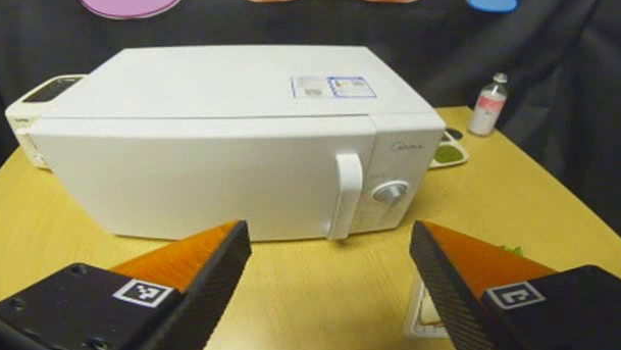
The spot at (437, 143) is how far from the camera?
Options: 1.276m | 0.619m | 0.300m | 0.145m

0.300m

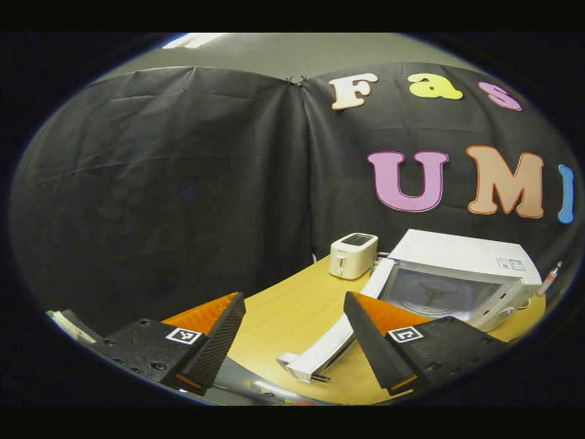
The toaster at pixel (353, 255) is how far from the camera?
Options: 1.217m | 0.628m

0.628m

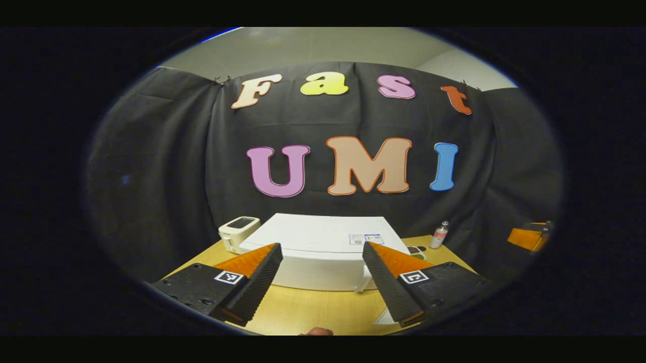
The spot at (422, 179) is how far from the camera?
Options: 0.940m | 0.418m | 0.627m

0.627m

